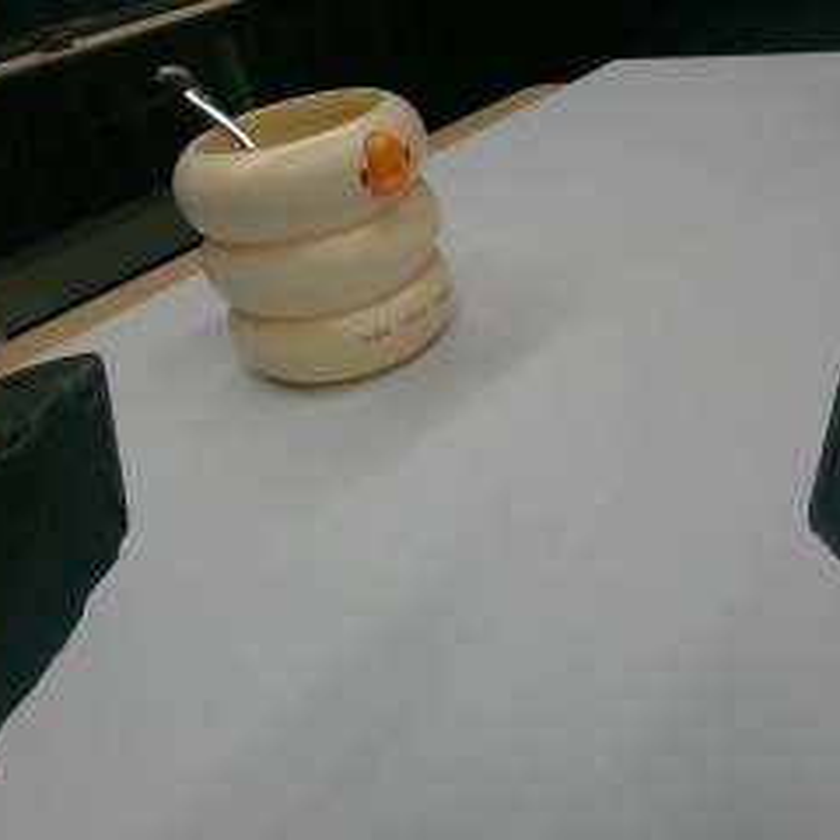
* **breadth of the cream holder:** 9.4 cm
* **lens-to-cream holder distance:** 27.0 cm
